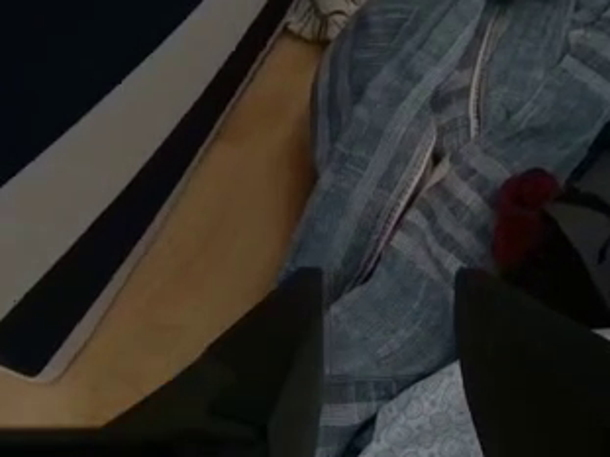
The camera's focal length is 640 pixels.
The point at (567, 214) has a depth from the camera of 18.8 cm.
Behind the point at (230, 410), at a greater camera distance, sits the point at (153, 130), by 20.0 cm.
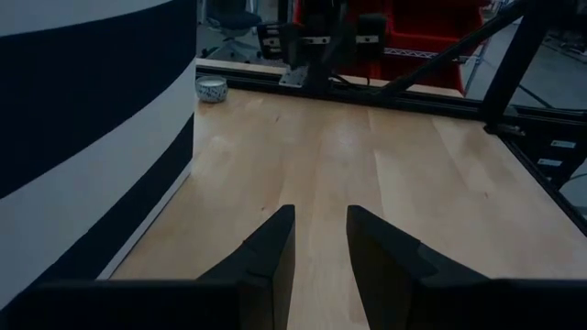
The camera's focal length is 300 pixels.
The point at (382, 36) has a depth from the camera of 40.1 cm.
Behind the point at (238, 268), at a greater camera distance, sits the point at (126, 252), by 21.0 cm.
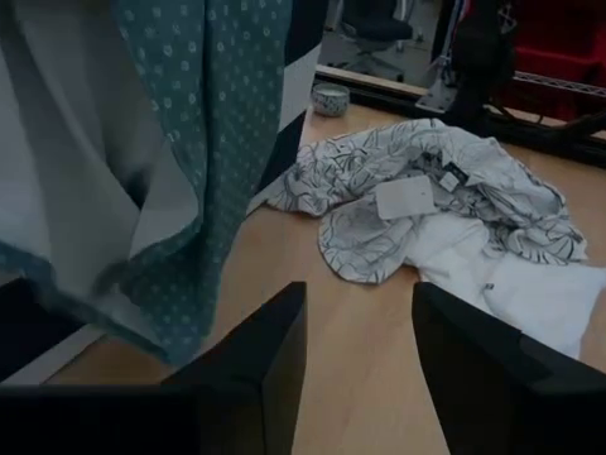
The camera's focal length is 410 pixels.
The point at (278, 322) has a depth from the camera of 8.0 cm.
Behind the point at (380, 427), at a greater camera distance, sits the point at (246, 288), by 8.8 cm.
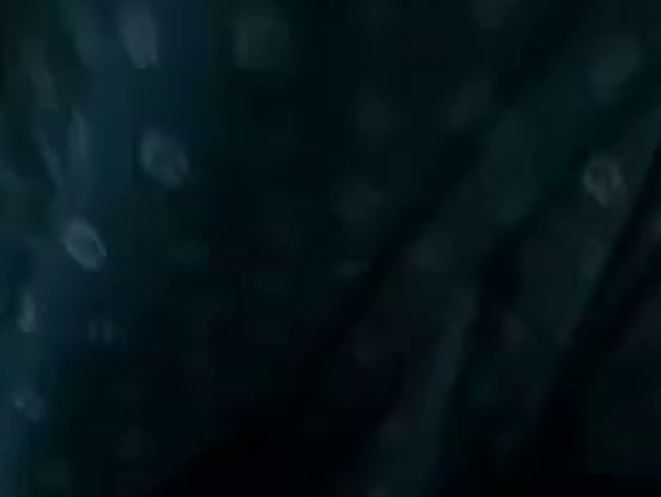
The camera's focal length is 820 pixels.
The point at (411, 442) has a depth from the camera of 8.7 cm.
